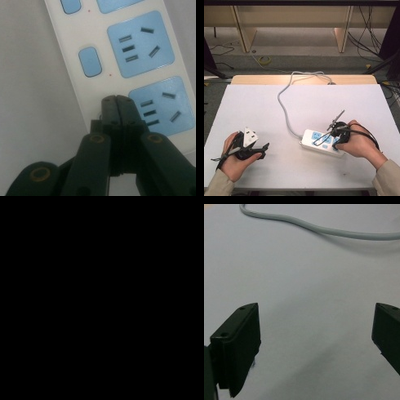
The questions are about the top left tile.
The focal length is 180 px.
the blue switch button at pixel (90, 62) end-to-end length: 1.8 cm
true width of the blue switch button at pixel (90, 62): 1.1 cm
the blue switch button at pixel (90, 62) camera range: 11.1 cm
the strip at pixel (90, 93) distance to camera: 11.3 cm
